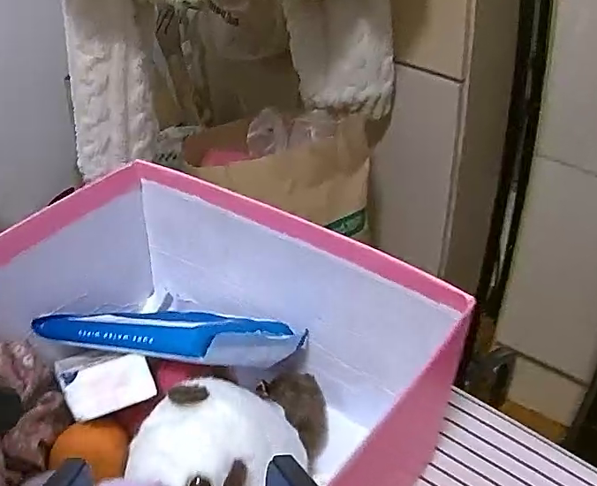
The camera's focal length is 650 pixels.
i need the depth for the surface at (200, 157)
(Unit: cm) Number only.
Answer:
114.1
i need the depth for the surface at (2, 421)
(Unit: cm) Number only.
Answer:
19.9
i need the depth for the surface at (591, 470)
(Unit: cm) Number only.
Answer:
32.4
i need the depth for the surface at (27, 102)
(Unit: cm) Number only.
Answer:
136.3
i need the depth for the surface at (473, 117)
(Unit: cm) Number only.
Answer:
115.1
